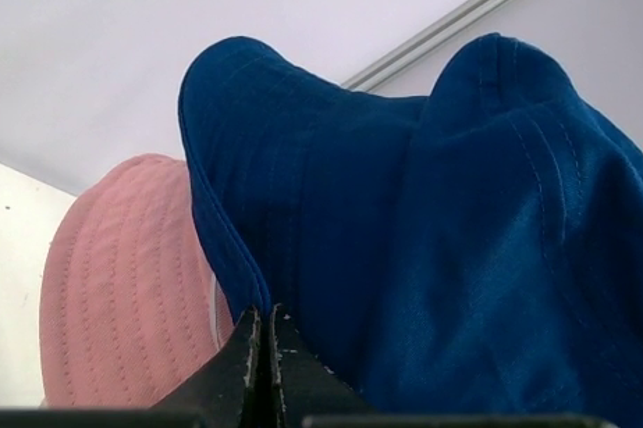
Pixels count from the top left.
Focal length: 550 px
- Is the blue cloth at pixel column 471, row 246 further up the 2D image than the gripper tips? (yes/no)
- Yes.
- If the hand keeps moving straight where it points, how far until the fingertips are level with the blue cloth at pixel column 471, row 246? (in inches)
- 0.8 inches in the pointing direction.
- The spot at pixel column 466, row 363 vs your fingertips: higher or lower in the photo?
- The spot at pixel column 466, row 363 is lower in the photo.
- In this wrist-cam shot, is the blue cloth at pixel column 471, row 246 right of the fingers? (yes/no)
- yes
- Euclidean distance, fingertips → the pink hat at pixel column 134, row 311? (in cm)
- I'd put it at 5.4 centimetres.
